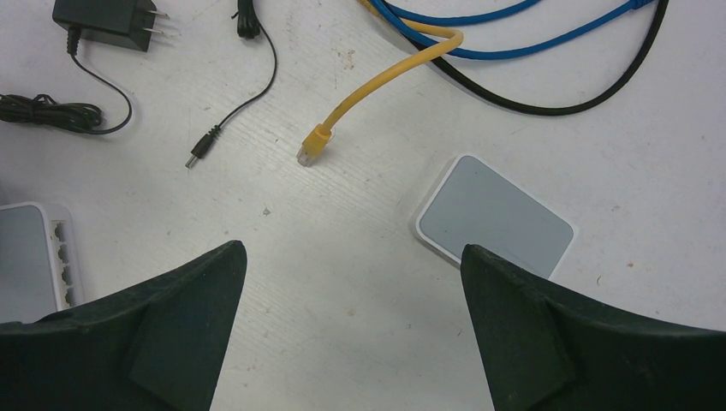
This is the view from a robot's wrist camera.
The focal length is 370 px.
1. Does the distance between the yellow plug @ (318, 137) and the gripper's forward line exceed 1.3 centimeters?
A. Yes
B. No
A
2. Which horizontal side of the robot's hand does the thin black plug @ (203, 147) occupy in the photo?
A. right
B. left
B
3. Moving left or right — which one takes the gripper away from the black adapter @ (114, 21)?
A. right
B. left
A
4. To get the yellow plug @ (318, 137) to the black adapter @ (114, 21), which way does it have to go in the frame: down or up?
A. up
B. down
A
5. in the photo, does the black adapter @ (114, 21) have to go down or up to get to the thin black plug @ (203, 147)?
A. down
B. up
A
